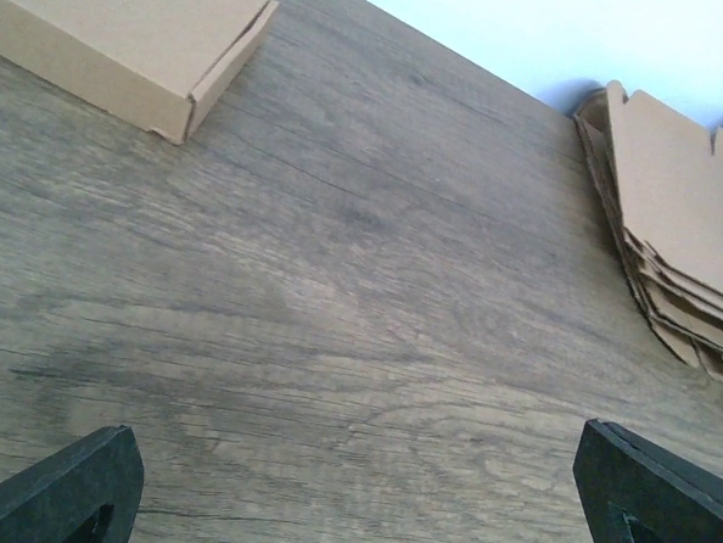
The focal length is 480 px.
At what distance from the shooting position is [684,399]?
1.192 feet

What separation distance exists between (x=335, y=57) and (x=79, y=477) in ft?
1.205

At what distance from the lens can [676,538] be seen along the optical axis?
67 mm

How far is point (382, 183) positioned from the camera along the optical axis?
326 mm

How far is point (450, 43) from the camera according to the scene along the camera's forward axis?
525 millimetres

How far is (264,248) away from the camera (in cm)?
25.1

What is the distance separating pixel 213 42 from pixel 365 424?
0.730 feet

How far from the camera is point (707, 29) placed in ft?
1.646

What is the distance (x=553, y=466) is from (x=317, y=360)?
150 millimetres

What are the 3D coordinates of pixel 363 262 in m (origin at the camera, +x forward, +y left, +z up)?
(0.279, -0.001, 0.005)

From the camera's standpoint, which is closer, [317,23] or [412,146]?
[412,146]

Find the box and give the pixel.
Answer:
(121, 38)

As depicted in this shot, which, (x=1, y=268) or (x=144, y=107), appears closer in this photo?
(x=1, y=268)

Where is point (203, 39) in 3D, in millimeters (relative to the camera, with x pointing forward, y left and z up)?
(264, 88, 129)

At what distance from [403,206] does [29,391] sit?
0.232 metres

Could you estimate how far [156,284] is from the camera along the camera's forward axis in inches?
8.34

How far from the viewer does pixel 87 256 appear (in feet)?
0.669

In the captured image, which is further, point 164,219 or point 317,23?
point 317,23
